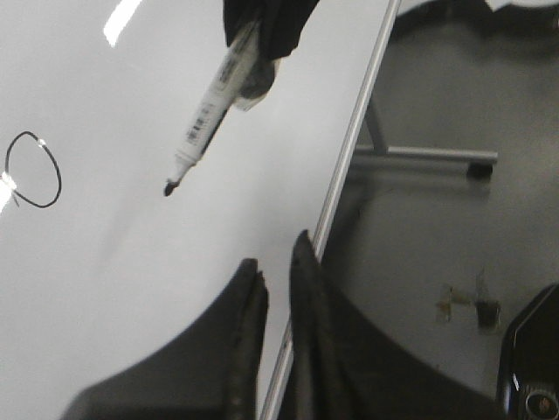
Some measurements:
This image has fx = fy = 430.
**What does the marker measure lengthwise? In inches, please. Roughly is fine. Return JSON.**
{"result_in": 4}

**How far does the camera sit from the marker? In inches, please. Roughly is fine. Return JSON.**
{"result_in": 9}

